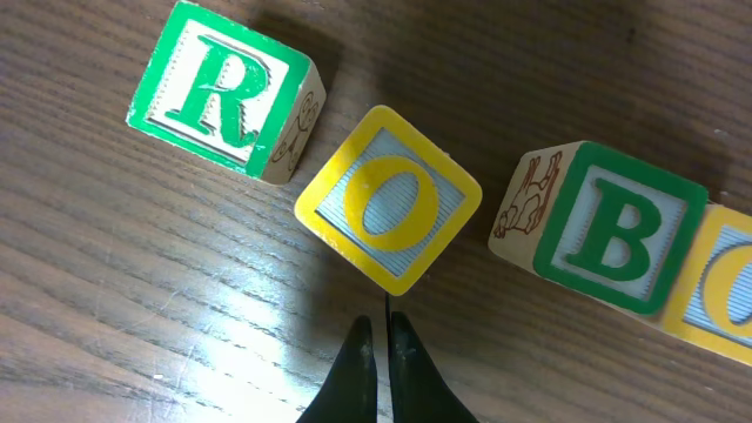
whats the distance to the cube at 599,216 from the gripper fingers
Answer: roughly 60 mm
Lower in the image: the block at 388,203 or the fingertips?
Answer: In the image, the fingertips appear lower than the block at 388,203.
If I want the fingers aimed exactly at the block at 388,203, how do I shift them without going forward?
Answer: 3 mm to the right and 39 mm up, roughly.
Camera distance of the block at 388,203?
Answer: 79 mm from the camera.
